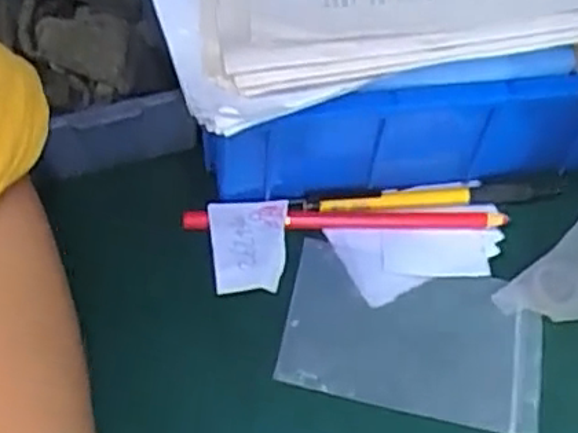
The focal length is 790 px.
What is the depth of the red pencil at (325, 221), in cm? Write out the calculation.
Edges: (180, 221), (508, 219)
True size parallel to the image plane ≈ 17.4 cm
Size in the image = √((508 - 180)² + (221 - 219)²) = 328 px
Depth = focal length · true size / size in the image = 790 · 17.4 / 328 = 41.9 cm
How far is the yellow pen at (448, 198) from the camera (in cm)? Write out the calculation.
Edges: (308, 205), (561, 192)
True size parallel to the image plane ≈ 13.9 cm
Size in the image = √((561 - 308)² + (205 - 192)²) = 253 px
Depth = focal length · true size / size in the image = 790 · 13.9 / 253 = 43.4 cm
